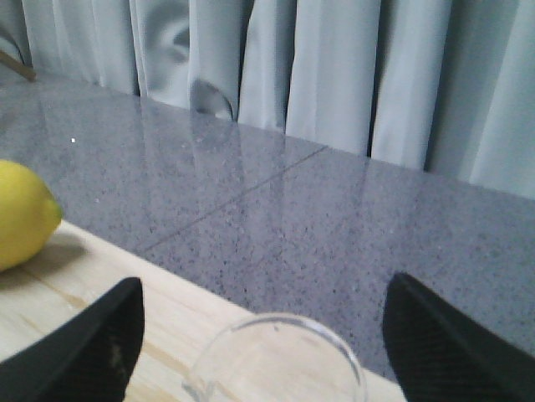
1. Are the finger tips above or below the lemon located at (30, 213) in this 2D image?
In the 2D image, the finger tips are below the lemon located at (30, 213).
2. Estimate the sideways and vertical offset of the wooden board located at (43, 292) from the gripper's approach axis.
Move 12.6 centimetres to the left and 6.2 centimetres down.
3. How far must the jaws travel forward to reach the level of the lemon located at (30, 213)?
Looks like 11.4 centimetres.
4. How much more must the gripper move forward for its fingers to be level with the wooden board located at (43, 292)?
Close to 9.9 centimetres.
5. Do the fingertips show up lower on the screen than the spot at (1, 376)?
No.
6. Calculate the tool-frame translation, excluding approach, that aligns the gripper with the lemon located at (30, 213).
The in-plane displacement from the gripper axis to the lemon located at (30, 213) amounts to 13.2 centimetres to the left and 2.0 centimetres down.
